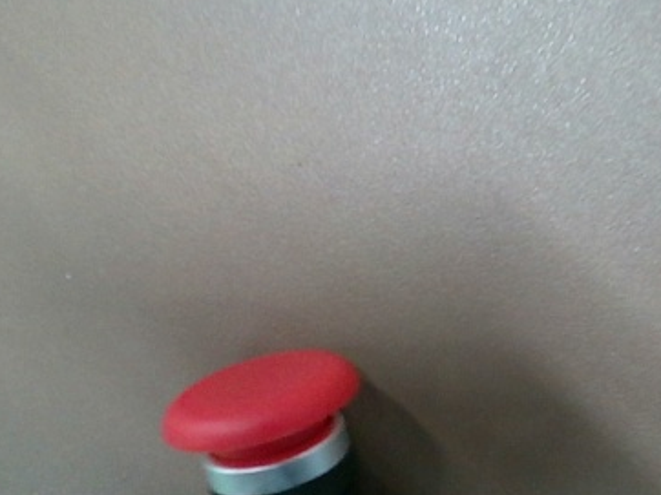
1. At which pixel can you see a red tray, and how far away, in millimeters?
can't see any red tray
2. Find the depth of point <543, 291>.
143 millimetres
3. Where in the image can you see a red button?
<278, 479>
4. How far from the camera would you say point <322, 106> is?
145 millimetres
